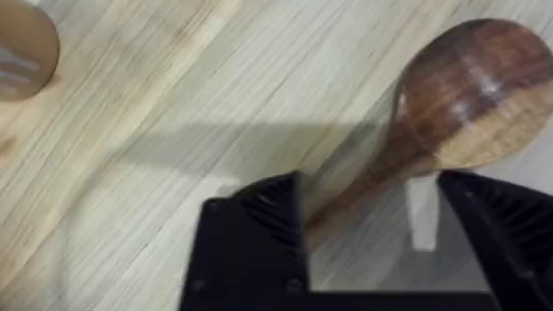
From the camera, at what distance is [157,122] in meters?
0.217

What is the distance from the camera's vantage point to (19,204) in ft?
0.725

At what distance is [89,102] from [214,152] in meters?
0.078

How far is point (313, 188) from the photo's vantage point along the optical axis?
8.16 inches

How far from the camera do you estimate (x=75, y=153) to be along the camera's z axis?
220mm

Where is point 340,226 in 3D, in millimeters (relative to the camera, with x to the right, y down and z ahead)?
(35, 39, 205)

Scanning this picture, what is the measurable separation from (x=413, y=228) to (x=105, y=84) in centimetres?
19.0

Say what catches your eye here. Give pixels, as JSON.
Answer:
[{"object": "dark brown round bowl", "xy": [477, 88]}]

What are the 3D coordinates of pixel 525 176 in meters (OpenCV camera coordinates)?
(0.133, 0.011, 0.198)

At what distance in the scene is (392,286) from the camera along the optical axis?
20.1 centimetres

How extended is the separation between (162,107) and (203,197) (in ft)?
0.183

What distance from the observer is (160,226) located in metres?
0.213

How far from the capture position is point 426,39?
206mm

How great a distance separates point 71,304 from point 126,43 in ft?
0.496

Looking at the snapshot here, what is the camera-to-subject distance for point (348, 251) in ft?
0.669
